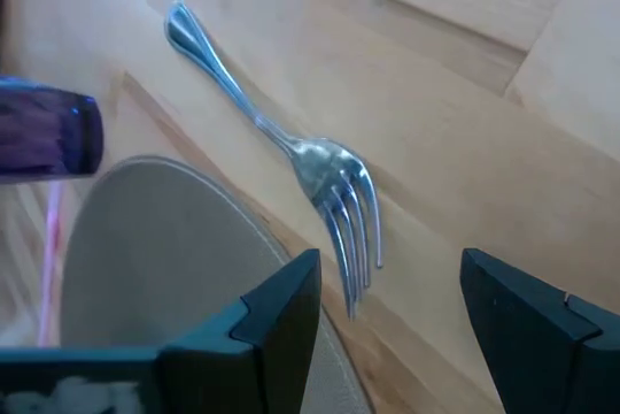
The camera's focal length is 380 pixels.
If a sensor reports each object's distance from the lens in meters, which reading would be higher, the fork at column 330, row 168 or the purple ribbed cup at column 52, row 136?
the purple ribbed cup

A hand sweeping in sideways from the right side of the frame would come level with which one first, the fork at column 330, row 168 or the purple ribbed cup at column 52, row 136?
the fork

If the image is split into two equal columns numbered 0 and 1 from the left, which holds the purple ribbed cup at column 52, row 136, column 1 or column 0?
column 0

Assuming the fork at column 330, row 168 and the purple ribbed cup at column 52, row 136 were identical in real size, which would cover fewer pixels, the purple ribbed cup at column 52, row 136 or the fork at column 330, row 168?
the purple ribbed cup

